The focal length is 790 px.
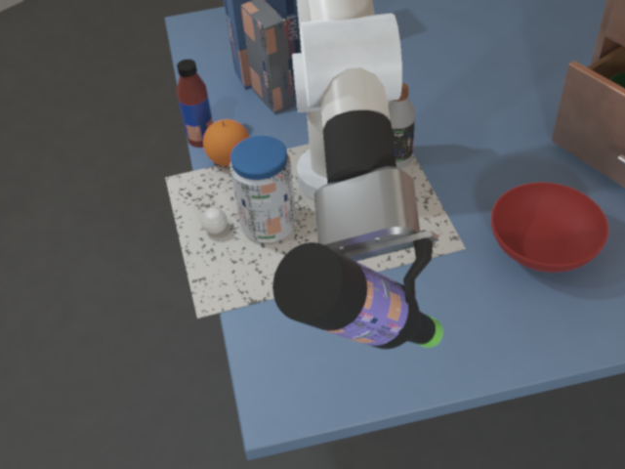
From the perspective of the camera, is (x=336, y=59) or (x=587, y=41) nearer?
(x=336, y=59)

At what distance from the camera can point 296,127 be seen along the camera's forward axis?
135.3cm

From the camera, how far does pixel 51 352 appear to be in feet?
6.813

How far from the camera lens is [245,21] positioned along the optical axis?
1.307 m

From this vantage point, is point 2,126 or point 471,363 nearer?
point 471,363

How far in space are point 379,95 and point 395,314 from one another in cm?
20.9

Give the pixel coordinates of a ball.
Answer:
[214, 220]

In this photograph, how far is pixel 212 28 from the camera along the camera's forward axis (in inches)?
61.65

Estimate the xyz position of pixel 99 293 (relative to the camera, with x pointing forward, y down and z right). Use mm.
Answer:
(2199, 165, -596)

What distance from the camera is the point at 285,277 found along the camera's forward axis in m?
0.594

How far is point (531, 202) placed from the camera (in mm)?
1177

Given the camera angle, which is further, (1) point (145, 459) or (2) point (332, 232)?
(1) point (145, 459)

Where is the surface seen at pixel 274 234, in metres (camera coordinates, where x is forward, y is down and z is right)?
(1.163, 0.001, -0.055)

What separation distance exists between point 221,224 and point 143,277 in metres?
1.117

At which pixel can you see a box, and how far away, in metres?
[268,55], 1.284 metres

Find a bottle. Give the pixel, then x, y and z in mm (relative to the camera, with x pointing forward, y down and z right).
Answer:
(193, 103), at (1262, -210, -190)

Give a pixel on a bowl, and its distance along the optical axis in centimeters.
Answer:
[549, 227], 116.6 centimeters

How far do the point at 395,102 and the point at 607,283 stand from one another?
39.8cm

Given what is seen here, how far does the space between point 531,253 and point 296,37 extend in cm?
56.7

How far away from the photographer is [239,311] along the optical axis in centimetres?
110.1

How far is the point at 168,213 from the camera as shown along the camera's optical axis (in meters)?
2.391
